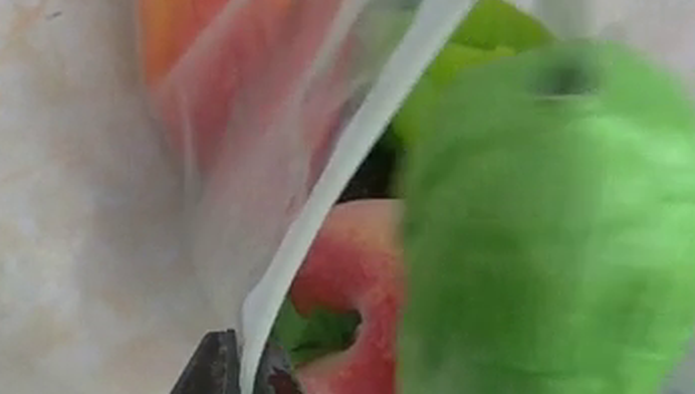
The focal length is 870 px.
From the lens, the point at <589, 169> is about 12.6 cm away.
The distance between the lens and the point at <625, 292> is 12.9 cm.
In camera coordinates, the point at <625, 350> has a depth of 13.4 cm.
The distance of the point at <163, 53> from the point at <37, 11> is about 4.9 cm.
